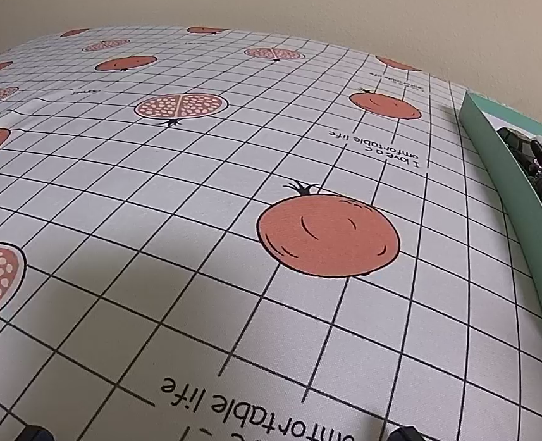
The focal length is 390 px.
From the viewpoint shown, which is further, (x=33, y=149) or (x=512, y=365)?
(x=33, y=149)

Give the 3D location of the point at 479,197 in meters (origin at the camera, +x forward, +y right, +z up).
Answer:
(0.236, 0.140, 0.023)

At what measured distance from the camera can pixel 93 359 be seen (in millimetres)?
116

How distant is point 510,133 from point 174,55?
1.204 ft

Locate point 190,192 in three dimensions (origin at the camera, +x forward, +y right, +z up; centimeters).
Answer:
(19.9, -4.1, 1.5)

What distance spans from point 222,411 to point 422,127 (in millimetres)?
292

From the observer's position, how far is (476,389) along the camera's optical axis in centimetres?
12.3

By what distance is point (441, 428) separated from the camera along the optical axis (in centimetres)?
10.9

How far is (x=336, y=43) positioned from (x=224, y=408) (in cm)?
58.5

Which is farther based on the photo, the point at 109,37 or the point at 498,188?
the point at 109,37

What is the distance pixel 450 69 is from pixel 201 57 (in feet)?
1.211

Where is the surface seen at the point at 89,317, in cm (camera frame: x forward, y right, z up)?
(13.0, -6.7, -3.4)

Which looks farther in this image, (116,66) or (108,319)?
(116,66)

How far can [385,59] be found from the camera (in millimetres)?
506

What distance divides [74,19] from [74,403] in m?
0.892

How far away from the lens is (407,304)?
0.500ft

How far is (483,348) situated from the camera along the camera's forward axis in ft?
0.455

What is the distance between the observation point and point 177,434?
99 mm

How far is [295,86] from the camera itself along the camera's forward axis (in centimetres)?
35.6

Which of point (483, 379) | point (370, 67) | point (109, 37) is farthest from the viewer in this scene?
point (109, 37)

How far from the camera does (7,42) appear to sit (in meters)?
0.824

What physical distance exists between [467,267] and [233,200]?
0.400ft

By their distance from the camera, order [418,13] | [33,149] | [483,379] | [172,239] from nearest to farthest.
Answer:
[483,379]
[172,239]
[33,149]
[418,13]
